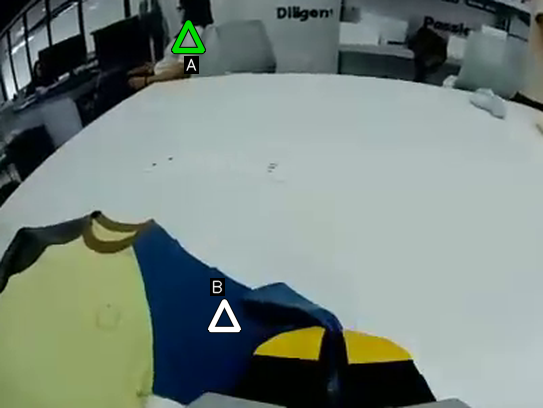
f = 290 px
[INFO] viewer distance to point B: 255 mm
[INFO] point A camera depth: 1456 mm
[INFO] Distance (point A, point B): 1694 mm
